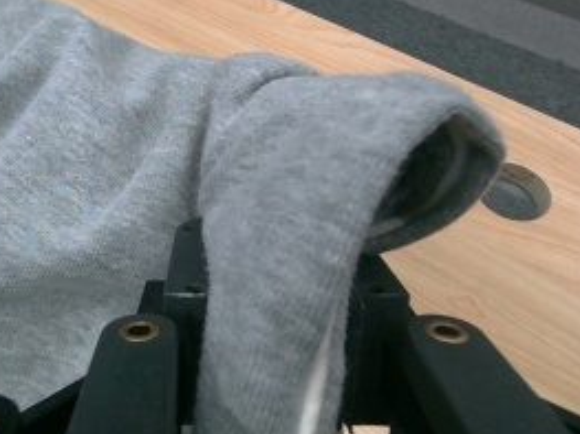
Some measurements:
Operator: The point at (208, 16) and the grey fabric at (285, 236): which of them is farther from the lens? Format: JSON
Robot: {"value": "point at (208, 16)"}
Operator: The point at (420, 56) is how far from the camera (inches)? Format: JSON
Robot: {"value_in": 52.4}
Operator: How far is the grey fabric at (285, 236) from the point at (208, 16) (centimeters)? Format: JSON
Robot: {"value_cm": 42.4}
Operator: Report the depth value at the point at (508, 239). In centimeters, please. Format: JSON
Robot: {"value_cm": 33.5}
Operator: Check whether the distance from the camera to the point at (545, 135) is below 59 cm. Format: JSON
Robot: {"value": true}
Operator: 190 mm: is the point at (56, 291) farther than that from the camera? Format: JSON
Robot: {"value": false}
